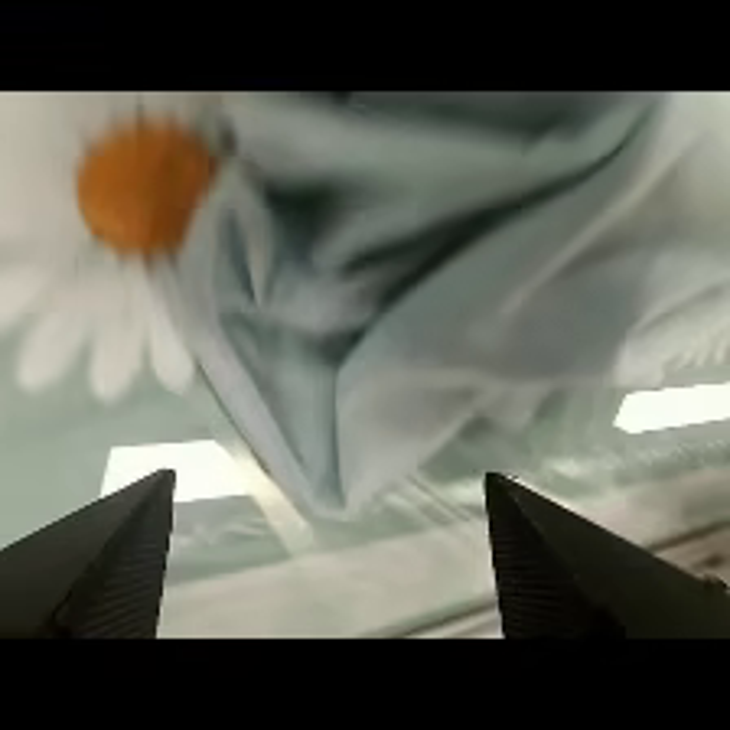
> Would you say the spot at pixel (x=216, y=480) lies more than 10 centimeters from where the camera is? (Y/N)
Y
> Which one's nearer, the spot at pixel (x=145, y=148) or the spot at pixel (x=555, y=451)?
the spot at pixel (x=145, y=148)
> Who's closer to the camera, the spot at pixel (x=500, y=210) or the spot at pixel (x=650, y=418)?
the spot at pixel (x=500, y=210)
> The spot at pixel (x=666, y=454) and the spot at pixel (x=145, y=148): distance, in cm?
32.8 centimeters
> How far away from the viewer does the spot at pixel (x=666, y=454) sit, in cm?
41.8 centimeters
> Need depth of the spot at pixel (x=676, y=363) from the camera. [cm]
39.3 centimeters
